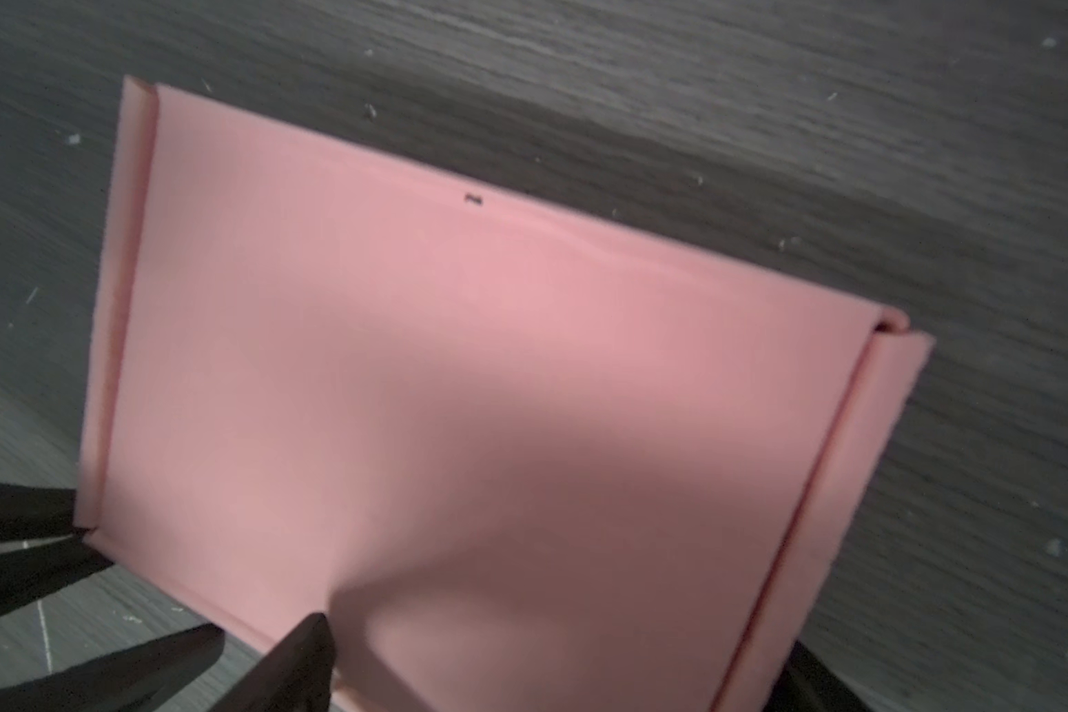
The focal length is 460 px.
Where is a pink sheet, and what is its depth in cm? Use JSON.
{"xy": [459, 416], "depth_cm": 8.3}
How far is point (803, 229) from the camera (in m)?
0.107
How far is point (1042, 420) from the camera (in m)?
0.098
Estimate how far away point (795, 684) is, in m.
0.073
